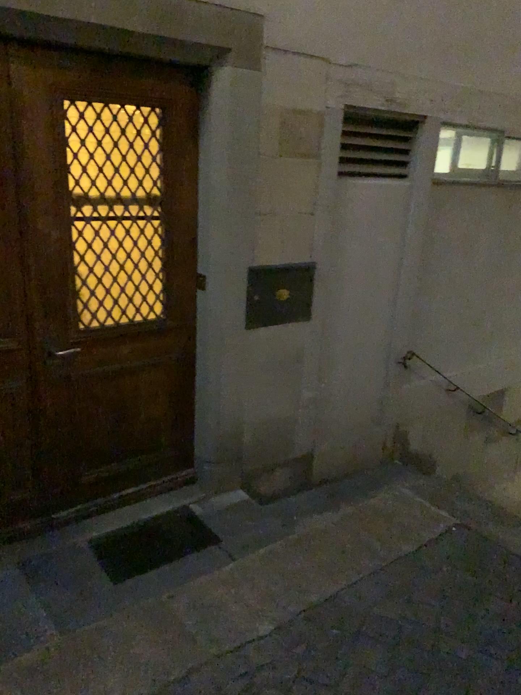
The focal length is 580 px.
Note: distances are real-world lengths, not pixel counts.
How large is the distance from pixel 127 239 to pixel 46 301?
0.49m

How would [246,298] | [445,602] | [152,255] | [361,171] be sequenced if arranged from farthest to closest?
[361,171]
[246,298]
[152,255]
[445,602]

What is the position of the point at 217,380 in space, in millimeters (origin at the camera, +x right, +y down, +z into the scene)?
(-234, 222, 3188)

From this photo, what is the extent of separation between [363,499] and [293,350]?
43.5 inches

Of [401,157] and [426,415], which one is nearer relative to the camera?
[401,157]

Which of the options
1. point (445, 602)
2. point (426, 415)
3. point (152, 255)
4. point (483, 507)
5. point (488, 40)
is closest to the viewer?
point (445, 602)

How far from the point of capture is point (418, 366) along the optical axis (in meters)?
4.36

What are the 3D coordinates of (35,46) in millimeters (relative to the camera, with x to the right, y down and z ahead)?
(-908, -1189, 2340)

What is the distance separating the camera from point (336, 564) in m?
2.09

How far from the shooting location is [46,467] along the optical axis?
289 centimetres

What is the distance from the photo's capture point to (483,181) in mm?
4078

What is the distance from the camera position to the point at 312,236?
130 inches

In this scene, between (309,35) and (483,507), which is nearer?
(483,507)

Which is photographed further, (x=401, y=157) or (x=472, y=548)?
(x=401, y=157)

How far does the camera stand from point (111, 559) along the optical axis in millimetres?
2801

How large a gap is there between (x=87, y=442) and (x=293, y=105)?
2040 millimetres

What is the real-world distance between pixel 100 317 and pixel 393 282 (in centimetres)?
201

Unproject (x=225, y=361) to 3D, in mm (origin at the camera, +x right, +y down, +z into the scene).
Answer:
(-188, 116, 3172)

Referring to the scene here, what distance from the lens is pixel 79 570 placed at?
2.69 metres

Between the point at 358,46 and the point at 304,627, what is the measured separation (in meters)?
2.82

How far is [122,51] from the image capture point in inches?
97.5

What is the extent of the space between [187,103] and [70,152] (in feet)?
2.09

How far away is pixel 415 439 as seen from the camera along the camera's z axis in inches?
181
